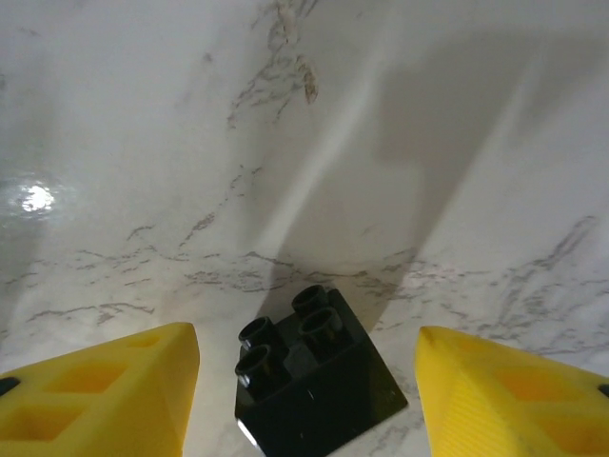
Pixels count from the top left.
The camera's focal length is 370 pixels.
Prompt: How far does the camera sit from the small black lego located at [316, 386]? [m]
Response: 0.076

Prompt: How far does the small black lego located at [316, 386] sit to either side of the jaws? [m]
Response: 0.002 right

